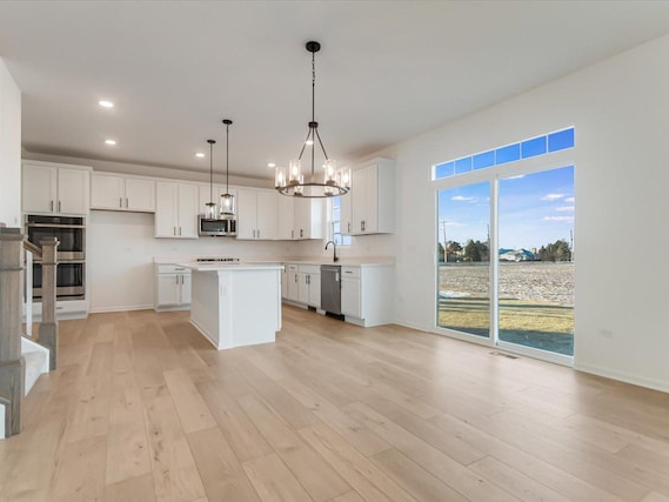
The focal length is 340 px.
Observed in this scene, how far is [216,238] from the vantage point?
7590 millimetres

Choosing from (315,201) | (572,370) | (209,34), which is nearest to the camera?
(209,34)

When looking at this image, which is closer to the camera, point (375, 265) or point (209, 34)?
point (209, 34)

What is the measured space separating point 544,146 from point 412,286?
252cm

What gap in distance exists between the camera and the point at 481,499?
5.23 ft

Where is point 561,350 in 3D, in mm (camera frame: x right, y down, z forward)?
(2374, 1045, 3615)

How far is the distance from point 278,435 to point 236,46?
3.07 meters

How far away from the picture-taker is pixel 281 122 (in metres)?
4.68

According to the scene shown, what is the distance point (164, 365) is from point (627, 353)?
4356 millimetres

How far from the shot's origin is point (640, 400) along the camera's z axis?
8.81ft

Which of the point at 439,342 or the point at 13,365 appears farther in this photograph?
the point at 439,342

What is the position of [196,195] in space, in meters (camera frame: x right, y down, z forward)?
(-2.81, -1.13, 6.99)

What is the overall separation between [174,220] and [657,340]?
7.18 meters

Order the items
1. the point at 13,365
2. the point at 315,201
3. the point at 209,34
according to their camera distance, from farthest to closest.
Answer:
the point at 315,201 > the point at 209,34 > the point at 13,365

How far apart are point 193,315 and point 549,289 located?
4881 millimetres

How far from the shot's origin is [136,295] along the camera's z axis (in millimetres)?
6692

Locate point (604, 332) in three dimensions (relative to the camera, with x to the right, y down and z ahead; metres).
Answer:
(2.52, 0.76, 3.23)

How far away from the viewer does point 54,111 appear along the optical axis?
14.0ft

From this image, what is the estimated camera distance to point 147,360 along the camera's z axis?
3.60m

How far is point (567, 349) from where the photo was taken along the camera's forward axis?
3.57 metres

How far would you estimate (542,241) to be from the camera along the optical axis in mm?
3810

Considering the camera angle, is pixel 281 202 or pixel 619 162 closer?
pixel 619 162

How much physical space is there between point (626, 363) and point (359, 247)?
4.18 meters
